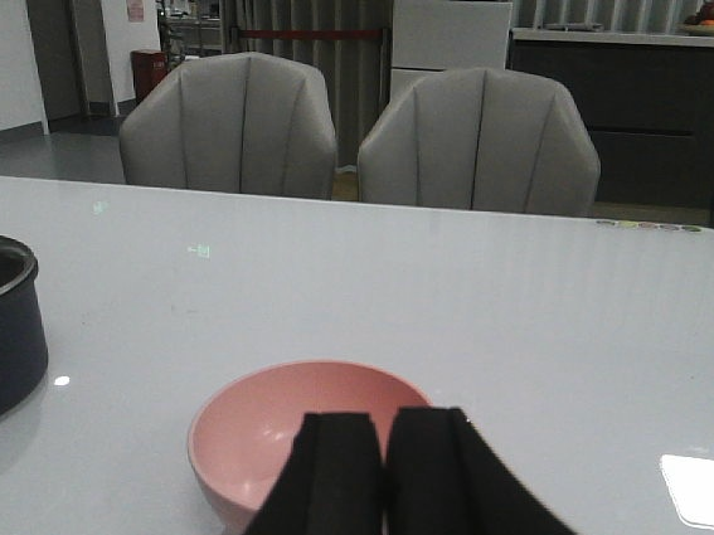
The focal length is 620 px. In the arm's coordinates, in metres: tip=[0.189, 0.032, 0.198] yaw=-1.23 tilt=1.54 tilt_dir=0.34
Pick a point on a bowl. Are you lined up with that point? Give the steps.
Bowl: at (242, 433)
Spot straight below the gripper: (384, 457)
Error right in the picture ≈ -0.084 m
Error up in the picture ≈ 0.213 m
Picture right, in the arm's axes = (cos(yaw), sin(yaw)) = (cos(-1.23), sin(-1.23)) = (0.334, -0.942)
Picture up, in the arm's axes = (-sin(yaw), cos(yaw)) = (0.942, 0.334)
Move = error right * picture right + error up * picture up = -0.084 * (0.334, -0.942) + 0.213 * (0.942, 0.334) = (0.173, 0.150) m
Goal = tip + move = (0.189, 0.032) + (0.173, 0.150) = (0.362, 0.182) m
Distance to move = sqrt(0.173^2 + 0.150^2) = 0.229 m
Lined up (within 0.02 m)? 0.229 >= 0.02, so no
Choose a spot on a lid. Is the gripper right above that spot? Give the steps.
Lid: at (1, 261)
Spot straight below the gripper: (384, 457)
Error right in the picture ≈ -0.275 m
Error up in the picture ≈ 0.330 m
Picture right, in the arm's axes = (cos(yaw), sin(yaw)) = (cos(-1.23), sin(-1.23)) = (0.334, -0.942)
Picture up, in the arm's axes = (-sin(yaw), cos(yaw)) = (0.942, 0.334)
Move = error right * picture right + error up * picture up = -0.275 * (0.334, -0.942) + 0.330 * (0.942, 0.334) = (0.219, 0.369) m
Goal = tip + move = (0.189, 0.032) + (0.219, 0.369) = (0.408, 0.401) m
Distance to move = sqrt(0.219^2 + 0.369^2) = 0.429 m
Lined up (within 0.02 m)? 0.429 >= 0.02, so no
